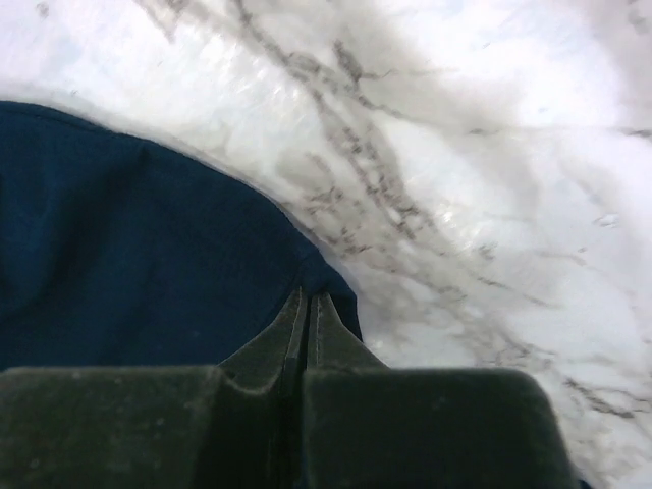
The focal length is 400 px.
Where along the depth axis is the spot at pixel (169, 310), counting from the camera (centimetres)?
16.4
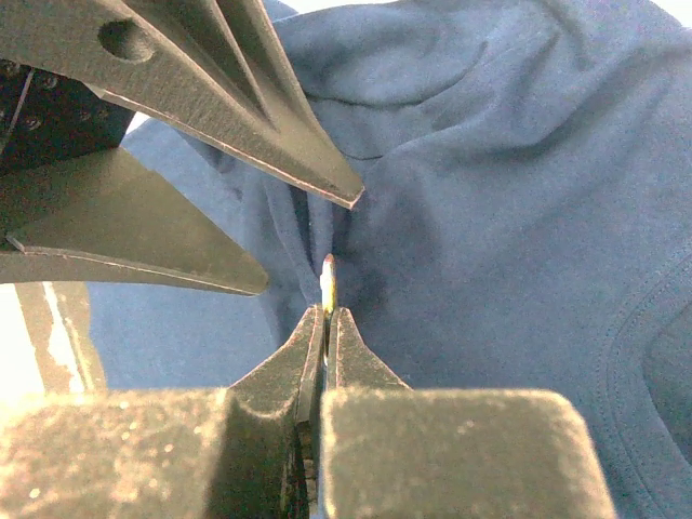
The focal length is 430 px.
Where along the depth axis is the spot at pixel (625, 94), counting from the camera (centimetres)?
17.4
